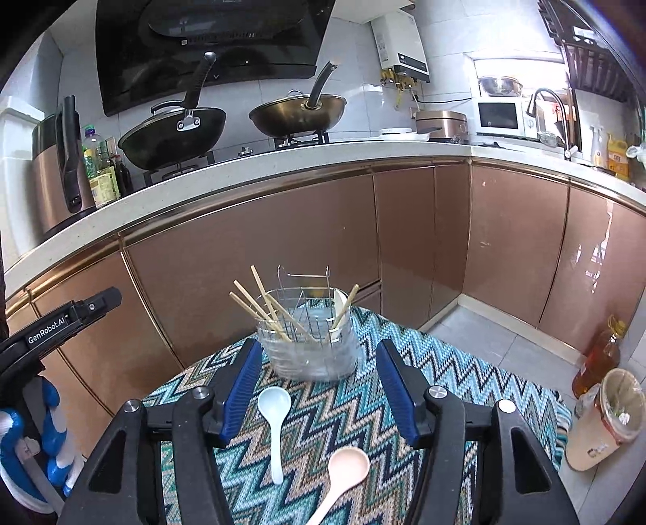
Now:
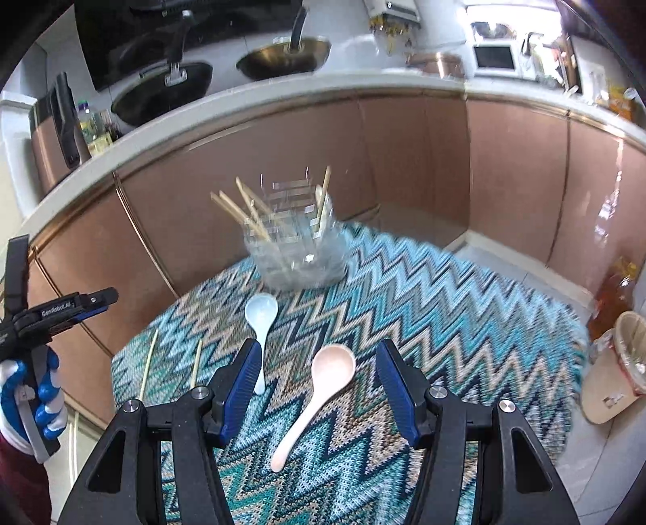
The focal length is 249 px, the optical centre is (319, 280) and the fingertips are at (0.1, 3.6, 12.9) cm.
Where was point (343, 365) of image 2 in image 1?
[358, 464]
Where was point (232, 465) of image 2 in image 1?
out of view
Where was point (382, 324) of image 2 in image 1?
[390, 422]
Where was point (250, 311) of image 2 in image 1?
[263, 402]
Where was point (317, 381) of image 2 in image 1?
[333, 477]
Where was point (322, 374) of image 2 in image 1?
[338, 471]
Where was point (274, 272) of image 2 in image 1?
[286, 365]
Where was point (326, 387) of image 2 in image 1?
[342, 482]
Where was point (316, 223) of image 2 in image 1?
[334, 331]
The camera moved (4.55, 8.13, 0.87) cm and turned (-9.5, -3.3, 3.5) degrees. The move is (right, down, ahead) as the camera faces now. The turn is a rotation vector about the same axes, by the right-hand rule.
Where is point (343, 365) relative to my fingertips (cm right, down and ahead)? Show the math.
In image 1: (358, 464)
Lens distortion: too large to triangulate
Depth ≈ 24.8 cm
Right of the camera ≈ 2.5 cm
Down from the camera ≈ 8.8 cm
From the fingertips = (right, down, depth) - fingertips = (2.5, 8.8, 24.8) - (0.1, 3.6, 12.9) = (2.4, 5.2, 11.9) cm
Between the fingers? no
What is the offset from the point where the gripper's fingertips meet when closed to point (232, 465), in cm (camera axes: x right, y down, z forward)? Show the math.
In image 1: out of view, so can't triangulate
Depth ≈ 19.0 cm
Right of the camera ≈ -8.8 cm
Down from the camera ≈ 18.8 cm
From the fingertips = (right, down, depth) - fingertips = (-8.8, 18.8, 19.0) - (0.1, 3.6, 12.9) = (-8.9, 15.2, 6.1) cm
Between the fingers? no
